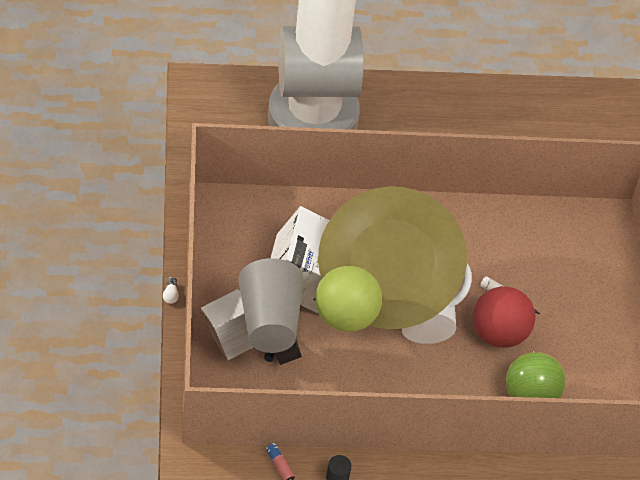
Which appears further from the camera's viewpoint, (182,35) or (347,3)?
(182,35)

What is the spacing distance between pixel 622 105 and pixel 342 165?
439 mm

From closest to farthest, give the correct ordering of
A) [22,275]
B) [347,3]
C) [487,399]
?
[487,399], [347,3], [22,275]

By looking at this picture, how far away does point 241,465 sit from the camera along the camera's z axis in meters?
2.337

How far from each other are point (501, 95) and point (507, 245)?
261 millimetres

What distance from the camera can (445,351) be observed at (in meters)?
2.455

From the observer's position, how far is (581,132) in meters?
2.691

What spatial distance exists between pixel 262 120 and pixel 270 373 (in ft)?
1.337

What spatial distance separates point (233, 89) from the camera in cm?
268.3

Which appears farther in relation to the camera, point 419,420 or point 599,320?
point 599,320

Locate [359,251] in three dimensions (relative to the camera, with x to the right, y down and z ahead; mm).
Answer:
(49, 14, 2426)

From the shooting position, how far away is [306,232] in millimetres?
2435

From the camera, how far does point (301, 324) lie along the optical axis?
8.072 ft

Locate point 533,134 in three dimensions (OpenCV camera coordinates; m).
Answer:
(0.294, -0.145, 2.681)

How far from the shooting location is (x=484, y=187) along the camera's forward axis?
2599 millimetres

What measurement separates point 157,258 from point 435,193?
87.7 centimetres

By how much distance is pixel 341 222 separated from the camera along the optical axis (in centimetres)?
242.9
